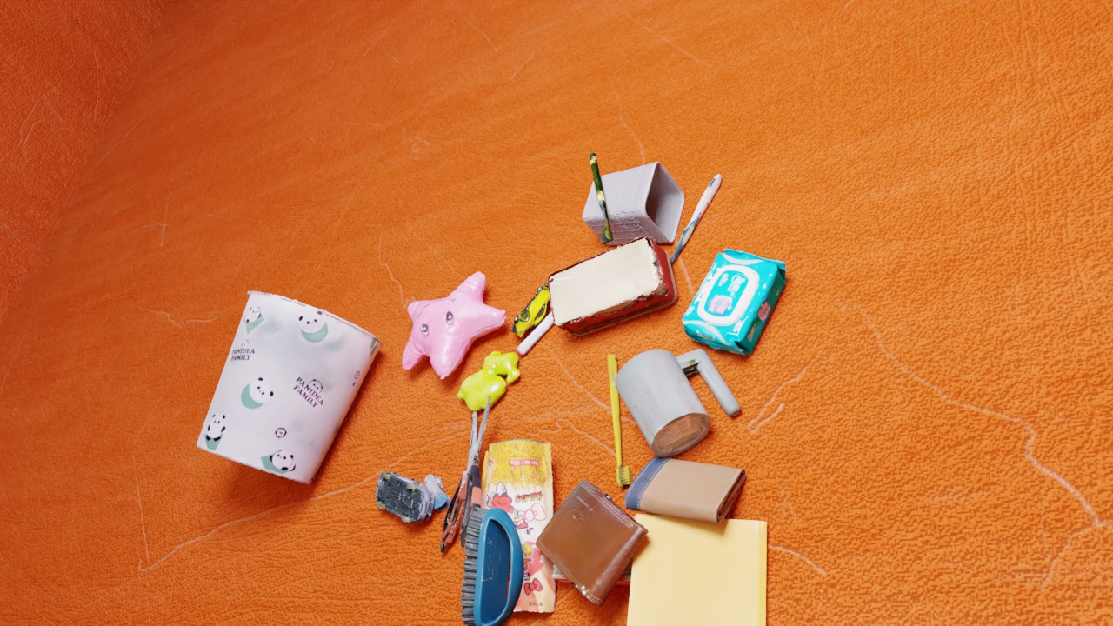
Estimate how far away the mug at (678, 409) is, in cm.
96.6
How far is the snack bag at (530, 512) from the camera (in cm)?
101.1
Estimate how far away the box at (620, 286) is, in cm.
109.1
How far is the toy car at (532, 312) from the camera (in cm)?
118.7
